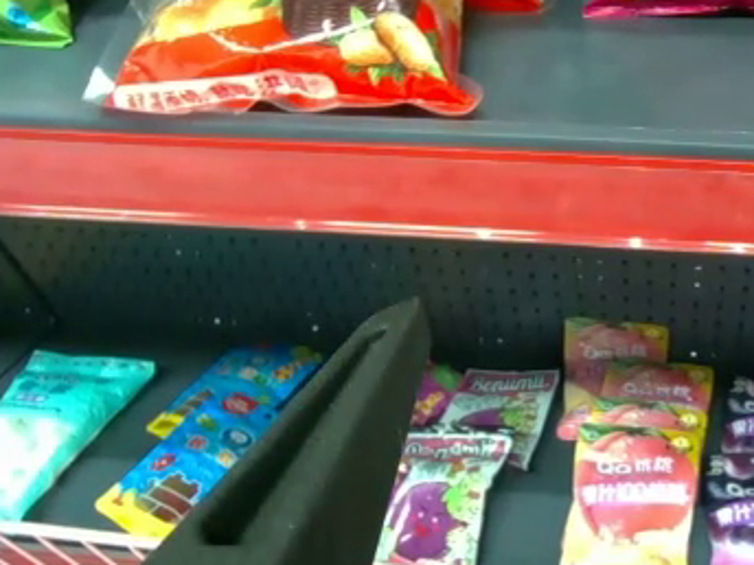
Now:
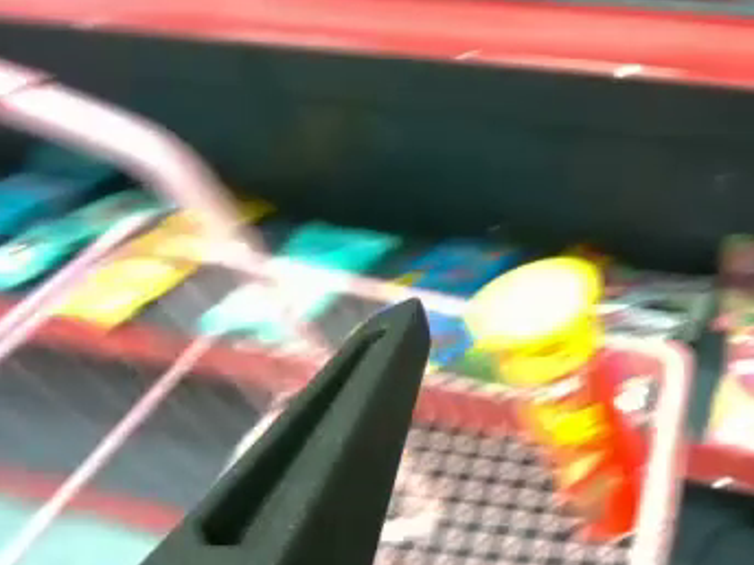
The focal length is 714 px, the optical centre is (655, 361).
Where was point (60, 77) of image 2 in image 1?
out of view
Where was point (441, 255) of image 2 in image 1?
[217, 378]
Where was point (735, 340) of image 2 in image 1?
[582, 458]
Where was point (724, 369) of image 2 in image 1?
[573, 495]
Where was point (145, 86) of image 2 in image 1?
out of view
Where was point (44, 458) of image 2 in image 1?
out of view
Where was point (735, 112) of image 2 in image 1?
hidden
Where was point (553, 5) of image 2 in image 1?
[216, 140]
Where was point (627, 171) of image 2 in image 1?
[435, 261]
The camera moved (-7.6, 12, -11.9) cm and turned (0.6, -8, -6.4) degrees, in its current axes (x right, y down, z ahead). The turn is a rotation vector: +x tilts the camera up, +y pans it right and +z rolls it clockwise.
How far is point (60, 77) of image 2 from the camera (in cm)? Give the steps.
Same point in image 1: out of view, so can't triangulate
Estimated depth ≈ 98.9 cm
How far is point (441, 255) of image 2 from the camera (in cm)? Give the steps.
Same point in image 1: (217, 378)
Lens distortion: small
With the camera's turn undone = (217, 378) rotated by (-0.6, 8, 6.4) degrees = (344, 344)
Disparity in x = 344 - 441 = -97 px
Pixels from centre = 344 - 655 = -311 px
Depth = (focal length * move right - pixels from centre * move ahead) / disparity = (714 * (-7.6) - (-311) * (-11.9)) / (-97) = (-5426.4 - 3700.9) / (-97) = -9127.3 / (-97) = 94.1 cm
